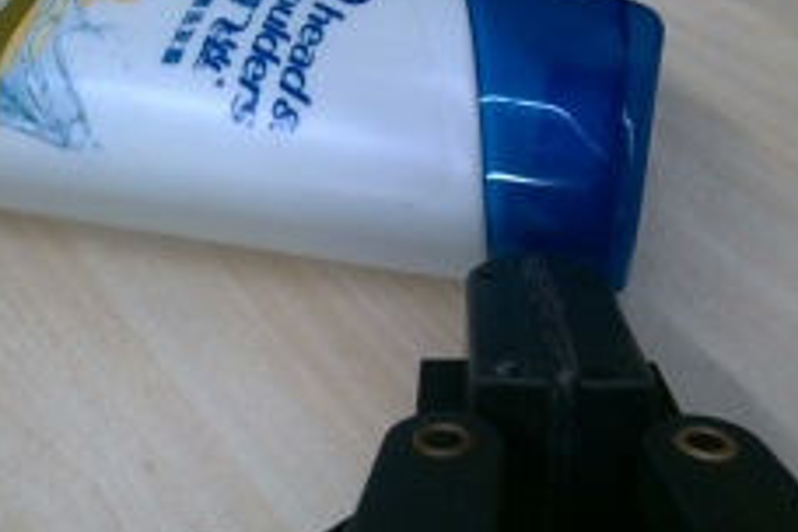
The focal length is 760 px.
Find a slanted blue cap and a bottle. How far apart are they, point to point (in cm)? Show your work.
Slanted blue cap: pixel (565, 36), depth ~ 10.9 cm
Bottle: pixel (334, 99), depth ~ 11.1 cm
Gap in the image plane ~ 3.5 cm
Depth gap = 11.1 - 10.9 = 0.2 cm
Distance = sqrt(gap in the image plane**2 + depth gap**2) = sqrt(3.5**2 + 0.2**2) = 3.5 cm
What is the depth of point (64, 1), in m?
0.120
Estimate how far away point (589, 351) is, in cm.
7.6
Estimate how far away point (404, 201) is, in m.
0.113
